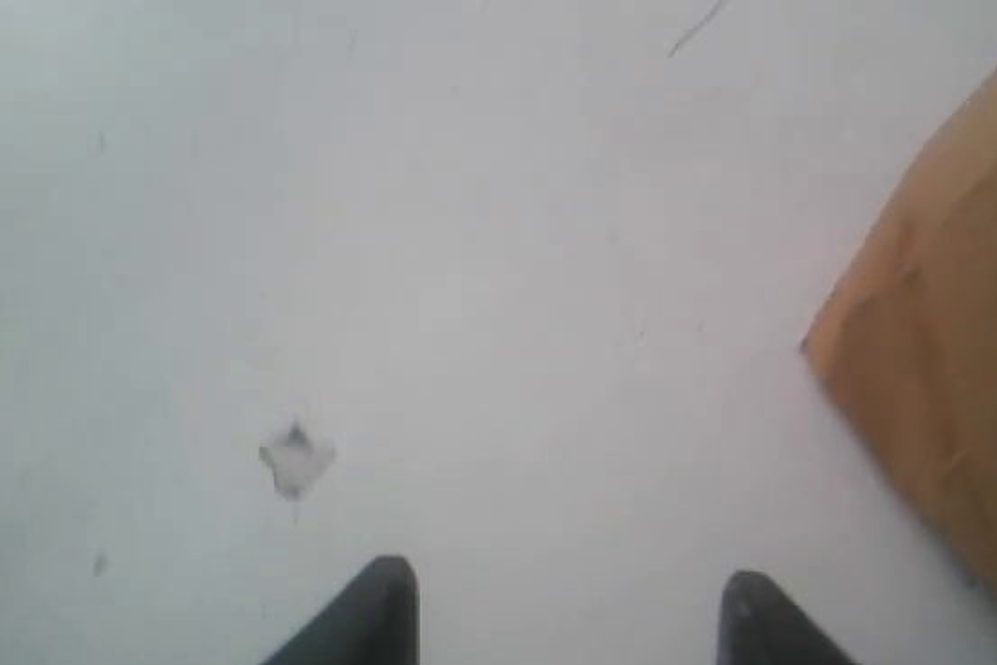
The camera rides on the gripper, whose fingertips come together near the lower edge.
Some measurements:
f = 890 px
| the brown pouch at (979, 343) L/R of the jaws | right |
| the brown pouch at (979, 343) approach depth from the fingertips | 9.4 centimetres |
